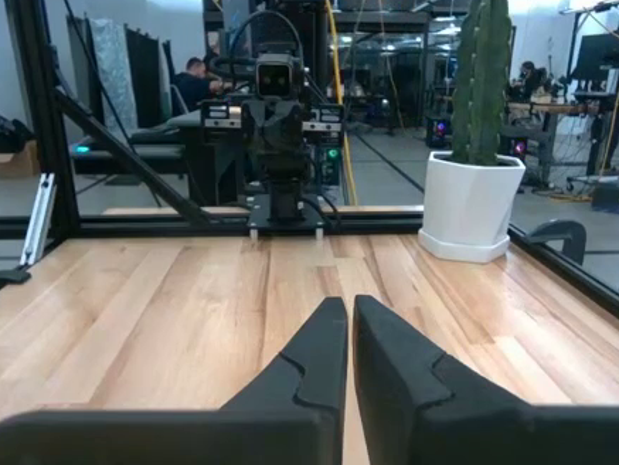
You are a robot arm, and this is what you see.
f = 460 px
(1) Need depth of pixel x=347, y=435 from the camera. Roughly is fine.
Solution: Somewhere near 34 cm.
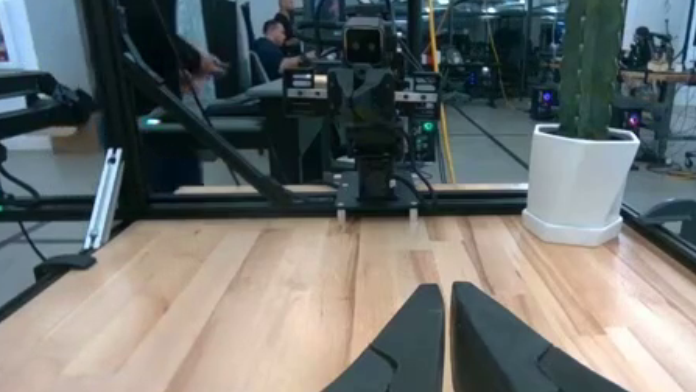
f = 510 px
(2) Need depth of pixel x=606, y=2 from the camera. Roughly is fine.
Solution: Somewhere near 58 cm.
